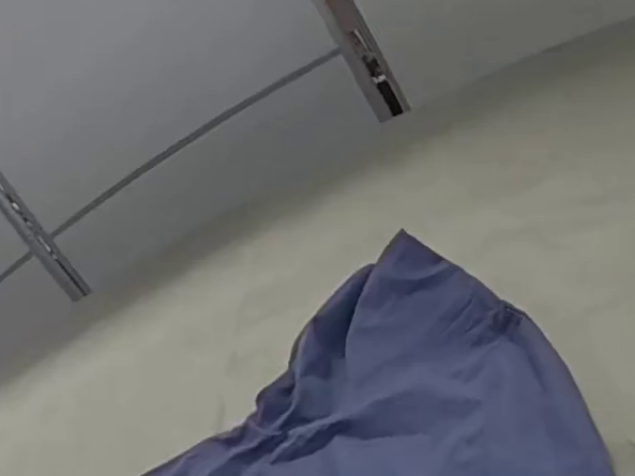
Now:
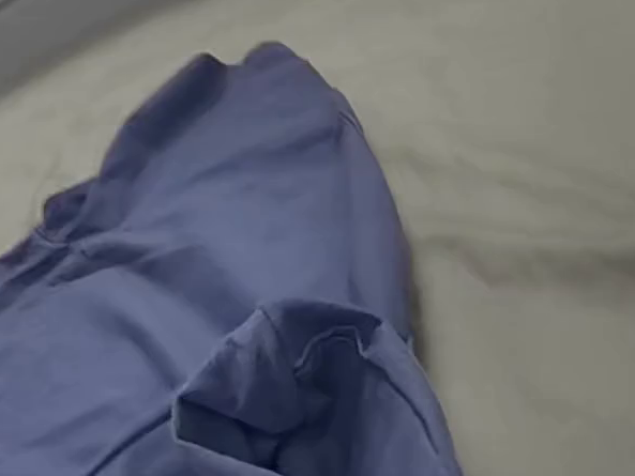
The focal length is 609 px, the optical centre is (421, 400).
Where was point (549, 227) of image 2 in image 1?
out of view
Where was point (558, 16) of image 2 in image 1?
out of view
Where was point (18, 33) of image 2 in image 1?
[124, 224]
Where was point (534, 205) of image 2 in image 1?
out of view
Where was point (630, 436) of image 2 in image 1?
out of view
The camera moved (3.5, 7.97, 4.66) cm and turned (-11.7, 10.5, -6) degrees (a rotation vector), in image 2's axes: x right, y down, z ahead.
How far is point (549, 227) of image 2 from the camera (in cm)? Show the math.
Same point in image 1: out of view, so can't triangulate
Depth ~ 22.3 cm
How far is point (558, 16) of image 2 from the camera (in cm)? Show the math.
Same point in image 1: out of view, so can't triangulate
Depth ~ 34.0 cm
